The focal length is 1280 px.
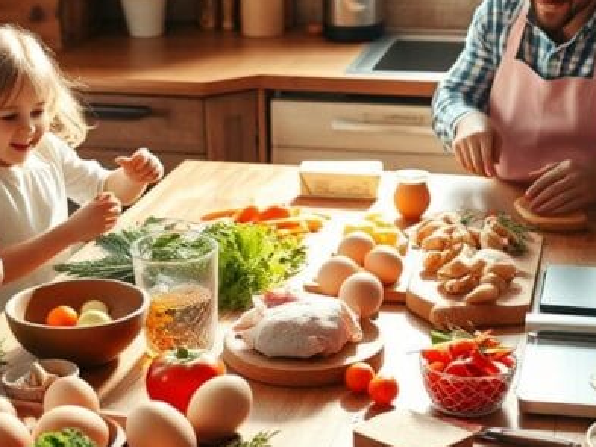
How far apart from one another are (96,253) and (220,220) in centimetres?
22

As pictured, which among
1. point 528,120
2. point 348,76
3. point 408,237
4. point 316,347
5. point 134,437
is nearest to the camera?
point 134,437

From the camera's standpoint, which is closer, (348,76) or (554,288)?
(554,288)

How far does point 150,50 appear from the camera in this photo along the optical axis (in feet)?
11.7

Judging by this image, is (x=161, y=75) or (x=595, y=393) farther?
(x=161, y=75)

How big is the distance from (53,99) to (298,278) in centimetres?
53

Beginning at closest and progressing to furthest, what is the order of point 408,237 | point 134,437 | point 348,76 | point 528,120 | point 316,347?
point 134,437 → point 316,347 → point 408,237 → point 528,120 → point 348,76

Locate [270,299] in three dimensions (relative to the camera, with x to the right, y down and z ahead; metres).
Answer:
(-0.04, 0.10, 1.74)

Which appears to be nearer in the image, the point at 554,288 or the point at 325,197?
the point at 554,288

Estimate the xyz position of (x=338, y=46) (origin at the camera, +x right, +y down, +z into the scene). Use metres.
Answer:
(0.11, -0.50, 3.57)

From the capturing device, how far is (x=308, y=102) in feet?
10.7

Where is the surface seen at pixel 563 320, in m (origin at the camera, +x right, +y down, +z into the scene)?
(0.35, 0.13, 1.69)

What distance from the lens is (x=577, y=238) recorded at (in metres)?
2.10

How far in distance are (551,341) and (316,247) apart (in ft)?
1.70

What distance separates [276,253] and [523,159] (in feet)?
2.30

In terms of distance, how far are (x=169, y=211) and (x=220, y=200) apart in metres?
0.11

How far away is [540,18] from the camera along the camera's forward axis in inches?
95.9

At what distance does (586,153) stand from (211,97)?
114 centimetres

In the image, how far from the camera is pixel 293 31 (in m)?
3.80

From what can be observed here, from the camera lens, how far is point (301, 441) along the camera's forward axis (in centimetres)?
147

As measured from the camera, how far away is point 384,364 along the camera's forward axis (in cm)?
167

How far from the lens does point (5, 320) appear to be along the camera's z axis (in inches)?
71.0

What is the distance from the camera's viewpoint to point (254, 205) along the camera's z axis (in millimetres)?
2281
